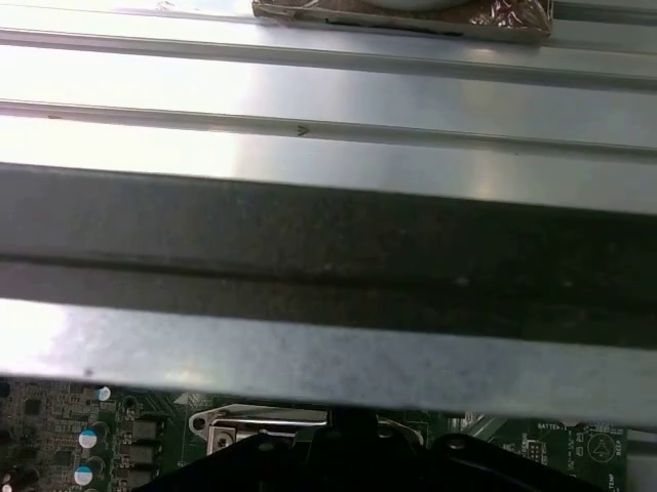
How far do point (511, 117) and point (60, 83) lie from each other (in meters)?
0.243

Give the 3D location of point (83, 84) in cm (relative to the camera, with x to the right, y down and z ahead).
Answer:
(-13.0, -8.9, 21.6)

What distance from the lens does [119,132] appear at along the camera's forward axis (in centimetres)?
21.4

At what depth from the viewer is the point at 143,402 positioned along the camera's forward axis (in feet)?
0.588

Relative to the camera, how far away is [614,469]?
179 mm

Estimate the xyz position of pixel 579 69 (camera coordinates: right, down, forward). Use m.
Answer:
(0.140, -0.100, 0.222)

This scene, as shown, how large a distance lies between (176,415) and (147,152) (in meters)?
0.133

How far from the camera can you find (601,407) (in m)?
0.108

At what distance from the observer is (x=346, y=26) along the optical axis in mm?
222

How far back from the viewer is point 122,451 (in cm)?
17.7

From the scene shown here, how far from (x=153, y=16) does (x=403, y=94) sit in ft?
0.470

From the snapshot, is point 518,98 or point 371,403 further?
point 518,98

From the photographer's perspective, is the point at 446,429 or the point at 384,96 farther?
the point at 384,96

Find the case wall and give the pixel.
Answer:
(329, 257)

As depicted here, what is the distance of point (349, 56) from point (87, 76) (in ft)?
0.463

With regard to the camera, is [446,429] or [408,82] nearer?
[446,429]

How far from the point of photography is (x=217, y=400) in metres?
0.179

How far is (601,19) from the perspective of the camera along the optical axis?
22.6 cm
